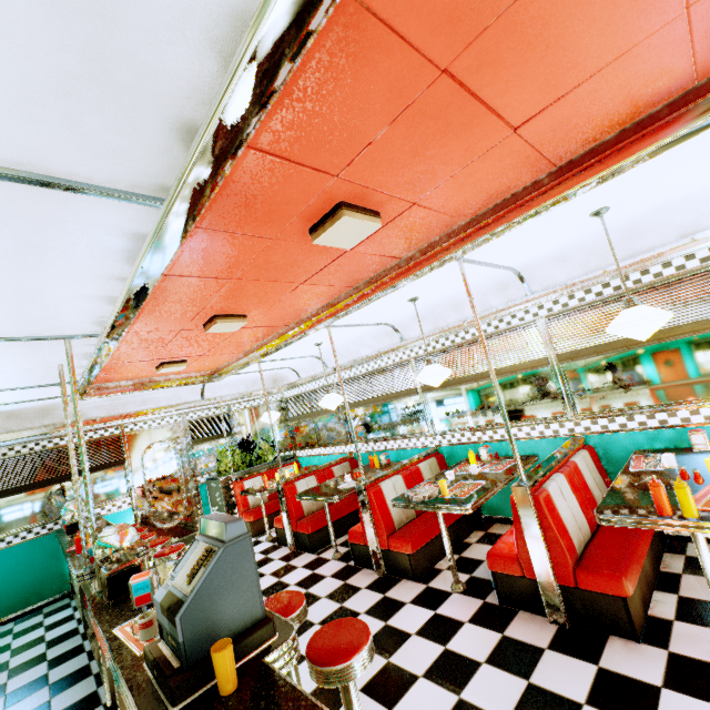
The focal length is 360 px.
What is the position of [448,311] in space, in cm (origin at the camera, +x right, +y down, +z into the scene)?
(130, -61, 493)

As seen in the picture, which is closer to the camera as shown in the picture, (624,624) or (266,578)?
(624,624)

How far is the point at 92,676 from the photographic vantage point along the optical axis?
361cm

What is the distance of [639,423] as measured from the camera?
11.9 feet

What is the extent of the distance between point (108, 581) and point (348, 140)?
3.02 m

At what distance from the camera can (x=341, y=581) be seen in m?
4.30

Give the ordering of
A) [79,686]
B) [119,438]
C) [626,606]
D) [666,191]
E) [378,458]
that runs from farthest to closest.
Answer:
1. [119,438]
2. [378,458]
3. [79,686]
4. [666,191]
5. [626,606]

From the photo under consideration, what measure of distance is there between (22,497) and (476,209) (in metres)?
8.06

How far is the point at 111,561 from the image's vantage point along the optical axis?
2357 mm

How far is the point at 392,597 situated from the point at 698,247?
4.42m

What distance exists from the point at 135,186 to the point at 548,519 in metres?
3.43

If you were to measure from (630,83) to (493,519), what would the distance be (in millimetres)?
4830

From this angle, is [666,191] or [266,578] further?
[266,578]

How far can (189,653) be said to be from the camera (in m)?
1.39

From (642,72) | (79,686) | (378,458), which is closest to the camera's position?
(642,72)

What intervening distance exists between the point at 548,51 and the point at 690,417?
3581 mm

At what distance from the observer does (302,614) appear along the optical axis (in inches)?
95.6

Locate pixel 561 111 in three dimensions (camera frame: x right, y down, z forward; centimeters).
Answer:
(102, -121, 176)

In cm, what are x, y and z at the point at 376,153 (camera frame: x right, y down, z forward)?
(11, -99, 174)

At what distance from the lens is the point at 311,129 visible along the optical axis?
1.50 metres

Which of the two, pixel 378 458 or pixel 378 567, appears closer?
pixel 378 567

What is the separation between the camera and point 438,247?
292cm

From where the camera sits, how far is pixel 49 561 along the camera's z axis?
234 inches
